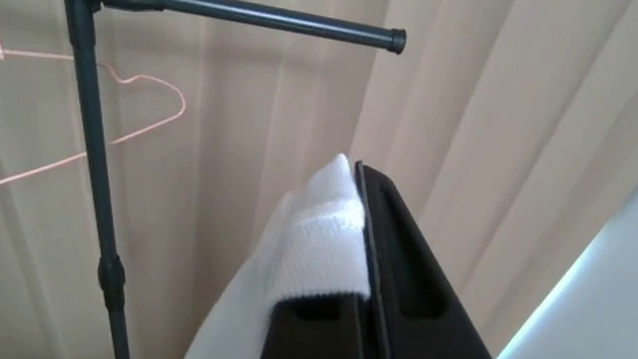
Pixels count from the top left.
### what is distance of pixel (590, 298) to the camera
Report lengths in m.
roughly 1.018 m

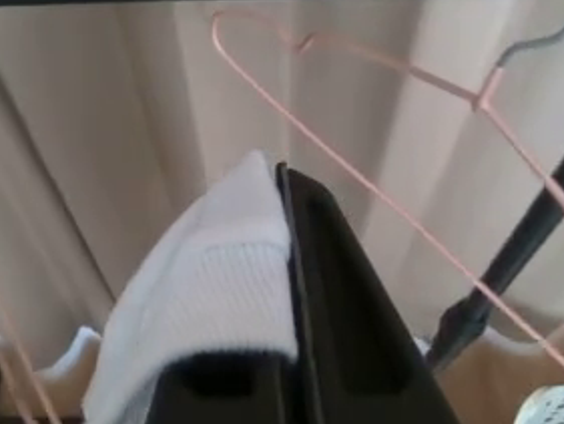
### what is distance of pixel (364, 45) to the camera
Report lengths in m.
roughly 0.644 m

